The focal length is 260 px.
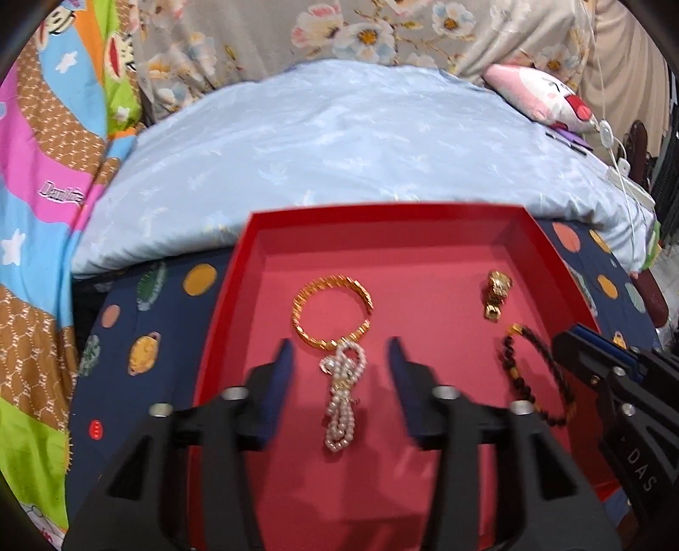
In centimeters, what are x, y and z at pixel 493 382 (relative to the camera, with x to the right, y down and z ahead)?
(10.3, 7.2, 14.2)

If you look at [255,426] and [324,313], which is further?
[324,313]

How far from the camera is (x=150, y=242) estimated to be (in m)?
0.210

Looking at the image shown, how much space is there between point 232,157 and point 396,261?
25.2cm

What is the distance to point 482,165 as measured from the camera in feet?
0.897

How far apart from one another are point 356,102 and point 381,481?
0.591 metres

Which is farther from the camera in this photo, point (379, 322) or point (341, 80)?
point (341, 80)

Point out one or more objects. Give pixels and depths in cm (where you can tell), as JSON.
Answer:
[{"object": "pearl bracelet", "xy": [343, 396]}, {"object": "colourful monkey blanket", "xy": [38, 191]}, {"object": "red tray", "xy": [382, 221], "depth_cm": 20.3}, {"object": "dark bead bracelet", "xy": [526, 377]}, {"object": "gold watch", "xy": [495, 295], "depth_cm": 17.3}, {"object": "gold bangle", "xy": [332, 312]}]

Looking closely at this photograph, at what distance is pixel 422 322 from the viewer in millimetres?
178

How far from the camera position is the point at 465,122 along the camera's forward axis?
0.403m

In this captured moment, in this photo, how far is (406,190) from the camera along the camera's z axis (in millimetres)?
228

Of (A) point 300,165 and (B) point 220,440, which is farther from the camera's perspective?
(A) point 300,165

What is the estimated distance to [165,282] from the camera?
0.221m

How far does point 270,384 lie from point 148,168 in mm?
440

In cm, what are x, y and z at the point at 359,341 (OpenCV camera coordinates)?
(1.3, 4.5, 17.1)

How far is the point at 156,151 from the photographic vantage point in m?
0.382

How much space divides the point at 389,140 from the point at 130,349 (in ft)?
1.257

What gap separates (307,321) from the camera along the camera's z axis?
184 mm
